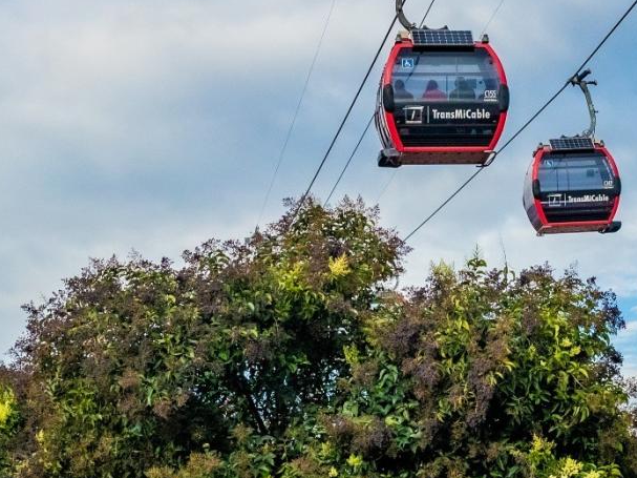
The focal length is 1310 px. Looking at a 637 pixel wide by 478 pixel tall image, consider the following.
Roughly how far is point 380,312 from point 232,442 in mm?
2849

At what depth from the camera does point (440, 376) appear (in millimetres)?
15491

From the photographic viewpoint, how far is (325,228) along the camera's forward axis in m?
18.8

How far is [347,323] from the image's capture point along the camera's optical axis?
18053 mm

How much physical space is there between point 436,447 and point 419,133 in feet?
15.3

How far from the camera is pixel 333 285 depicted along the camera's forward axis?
17810 mm

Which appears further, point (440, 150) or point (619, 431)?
point (440, 150)

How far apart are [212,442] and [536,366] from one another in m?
5.24

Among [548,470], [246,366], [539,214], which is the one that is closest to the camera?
[548,470]

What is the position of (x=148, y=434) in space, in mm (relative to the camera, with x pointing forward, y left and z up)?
(17888, 2318, -2662)

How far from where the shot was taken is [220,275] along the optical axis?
17889 millimetres

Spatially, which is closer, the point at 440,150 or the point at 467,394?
the point at 467,394

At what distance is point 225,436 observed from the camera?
1824cm

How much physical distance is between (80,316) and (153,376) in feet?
6.84

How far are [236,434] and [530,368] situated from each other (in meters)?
4.34

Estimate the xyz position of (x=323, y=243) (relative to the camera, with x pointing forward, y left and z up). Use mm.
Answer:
(18178, -72, -58)

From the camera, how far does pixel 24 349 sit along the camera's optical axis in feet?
68.4

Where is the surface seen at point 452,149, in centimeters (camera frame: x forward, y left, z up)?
(1853, -189, 126)

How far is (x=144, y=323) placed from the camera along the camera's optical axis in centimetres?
1762

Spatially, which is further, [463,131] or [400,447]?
[463,131]

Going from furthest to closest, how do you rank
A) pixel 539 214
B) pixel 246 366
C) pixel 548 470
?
pixel 539 214
pixel 246 366
pixel 548 470

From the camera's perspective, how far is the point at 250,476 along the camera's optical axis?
1739cm

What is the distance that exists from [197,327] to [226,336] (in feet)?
1.36
